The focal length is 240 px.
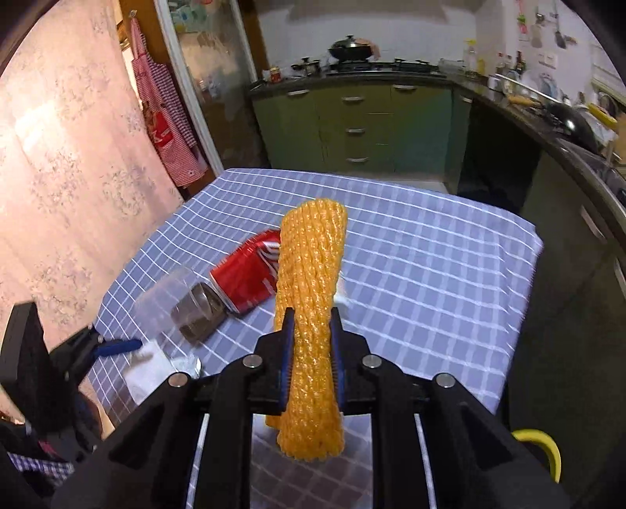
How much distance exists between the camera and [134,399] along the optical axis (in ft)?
0.639

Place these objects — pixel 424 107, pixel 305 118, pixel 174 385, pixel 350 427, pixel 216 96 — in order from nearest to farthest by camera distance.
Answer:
pixel 174 385, pixel 350 427, pixel 216 96, pixel 424 107, pixel 305 118

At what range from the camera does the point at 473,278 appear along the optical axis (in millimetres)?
268

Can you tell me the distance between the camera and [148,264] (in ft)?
1.302

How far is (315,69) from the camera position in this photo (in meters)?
1.263

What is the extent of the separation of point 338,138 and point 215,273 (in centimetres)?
146.1

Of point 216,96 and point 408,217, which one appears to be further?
point 216,96

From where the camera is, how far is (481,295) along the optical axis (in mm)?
250

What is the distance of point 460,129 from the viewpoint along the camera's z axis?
1054 mm

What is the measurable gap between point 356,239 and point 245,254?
165 mm

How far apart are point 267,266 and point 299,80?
1.436 m

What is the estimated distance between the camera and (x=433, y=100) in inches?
43.09

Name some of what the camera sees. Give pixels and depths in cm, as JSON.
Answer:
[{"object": "checked apron", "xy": [164, 118], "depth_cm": 85.4}]

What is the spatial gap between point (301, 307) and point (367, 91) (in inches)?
59.01

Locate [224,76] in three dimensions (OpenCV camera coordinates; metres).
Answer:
(-0.495, -1.046, 1.039)

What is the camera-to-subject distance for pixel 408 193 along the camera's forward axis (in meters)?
0.367

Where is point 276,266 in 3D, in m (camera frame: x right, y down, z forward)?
(-0.040, 0.012, 0.294)

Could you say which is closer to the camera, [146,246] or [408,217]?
[408,217]
